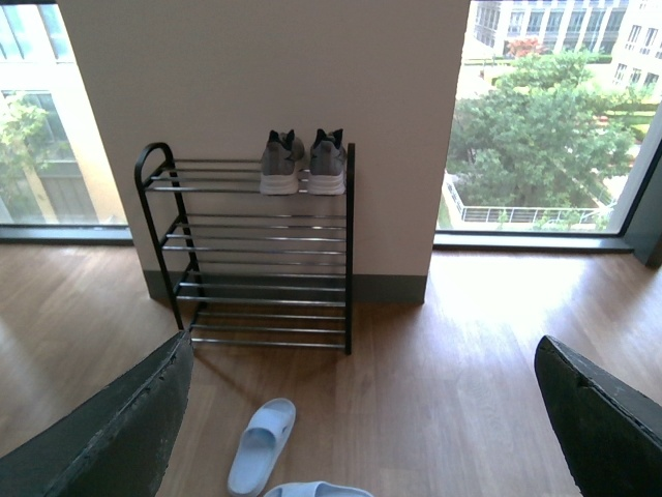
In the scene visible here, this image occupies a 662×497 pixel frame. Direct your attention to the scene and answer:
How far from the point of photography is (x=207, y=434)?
0.919 meters

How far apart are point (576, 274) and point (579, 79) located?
25.70 inches

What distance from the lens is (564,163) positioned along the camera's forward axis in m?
1.493

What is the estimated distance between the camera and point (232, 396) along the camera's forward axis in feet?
3.300

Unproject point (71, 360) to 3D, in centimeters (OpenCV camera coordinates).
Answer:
(-68.8, 28.5, 108.2)

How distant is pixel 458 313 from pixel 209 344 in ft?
2.444

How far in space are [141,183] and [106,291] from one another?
59.7 cm

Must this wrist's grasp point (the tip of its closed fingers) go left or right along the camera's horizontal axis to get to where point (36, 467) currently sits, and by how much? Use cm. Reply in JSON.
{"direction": "left", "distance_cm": 5.1}

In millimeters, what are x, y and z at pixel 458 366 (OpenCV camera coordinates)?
(339, 300, 1095)

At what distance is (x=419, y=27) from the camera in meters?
0.784

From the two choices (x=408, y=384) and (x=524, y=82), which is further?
(x=524, y=82)

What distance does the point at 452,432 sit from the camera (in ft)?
3.090

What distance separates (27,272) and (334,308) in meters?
1.080

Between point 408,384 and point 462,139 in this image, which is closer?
point 408,384

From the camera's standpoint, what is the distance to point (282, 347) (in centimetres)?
114.3

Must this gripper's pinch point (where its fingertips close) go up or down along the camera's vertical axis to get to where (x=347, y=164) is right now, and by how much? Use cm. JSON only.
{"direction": "up", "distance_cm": 20.3}

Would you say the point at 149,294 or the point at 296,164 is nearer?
the point at 296,164

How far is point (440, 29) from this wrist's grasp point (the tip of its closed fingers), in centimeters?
84.4

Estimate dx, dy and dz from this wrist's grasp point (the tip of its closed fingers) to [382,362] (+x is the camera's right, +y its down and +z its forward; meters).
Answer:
(0.128, 0.269, 0.999)

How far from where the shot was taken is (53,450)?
0.206 ft

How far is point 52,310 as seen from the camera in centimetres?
125.1

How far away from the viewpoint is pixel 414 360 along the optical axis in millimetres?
1105

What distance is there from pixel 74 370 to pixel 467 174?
1.393 meters

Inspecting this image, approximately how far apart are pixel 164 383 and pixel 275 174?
2.734 feet

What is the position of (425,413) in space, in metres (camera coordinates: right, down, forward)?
(0.225, 0.382, 0.979)
